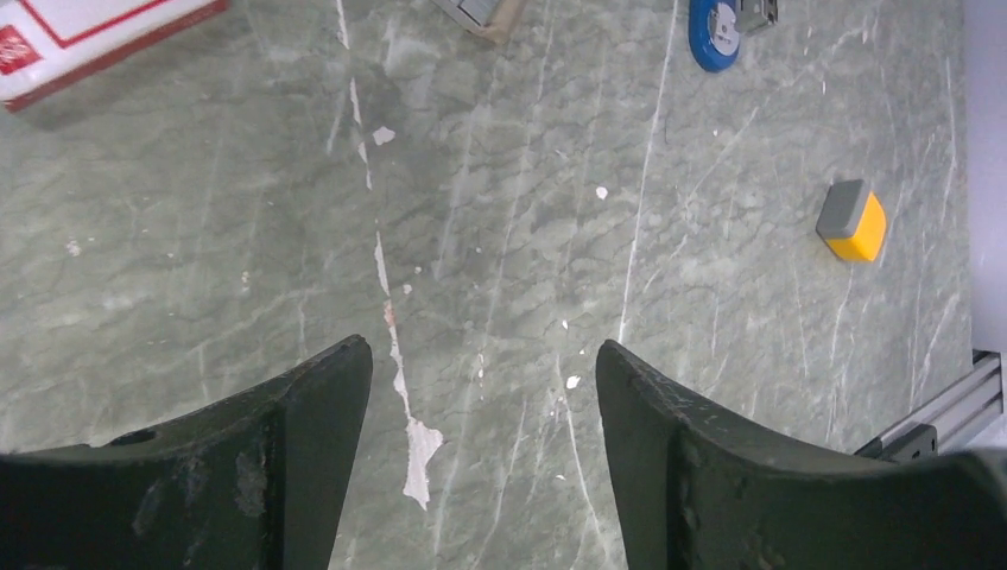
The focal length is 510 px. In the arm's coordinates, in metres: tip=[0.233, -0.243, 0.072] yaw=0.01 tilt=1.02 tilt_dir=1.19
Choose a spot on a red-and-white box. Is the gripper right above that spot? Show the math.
Red-and-white box: pixel (95, 36)
Going straight down, the gripper lands at: (400, 334)
Error right in the image ≈ -0.097 m
Error up in the image ≈ 0.086 m
Image right, in the arm's axes = (cos(yaw), sin(yaw)) = (cos(0.01), sin(0.01)) = (1.000, 0.010)
Image up, in the arm's axes = (-sin(yaw), cos(yaw)) = (-0.010, 1.000)
Move = error right × image right + error up × image up = -0.097 × (1.000, 0.010) + 0.086 × (-0.010, 1.000) = (-0.098, 0.085) m
New position = tip + move = (0.233, -0.243) + (-0.098, 0.085) = (0.135, -0.158) m
Distance to move = √((-0.098)² + 0.085²) = 0.130 m
Lined up (within 0.02 m)? 0.130 ≥ 0.02, so no
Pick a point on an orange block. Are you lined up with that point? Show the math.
Orange block: pixel (853, 222)
Going straight down, the gripper lands at: (400, 334)
Error right in the image ≈ 0.309 m
Error up in the image ≈ 0.071 m
Image right, in the arm's axes = (cos(yaw), sin(yaw)) = (cos(0.01), sin(0.01)) = (1.000, 0.010)
Image up, in the arm's axes = (-sin(yaw), cos(yaw)) = (-0.010, 1.000)
Move = error right × image right + error up × image up = 0.309 × (1.000, 0.010) + 0.071 × (-0.010, 1.000) = (0.308, 0.074) m
New position = tip + move = (0.233, -0.243) + (0.308, 0.074) = (0.541, -0.169) m
Distance to move = √(0.308² + 0.074²) = 0.317 m
Lined up (within 0.02 m)? 0.317 ≥ 0.02, so no
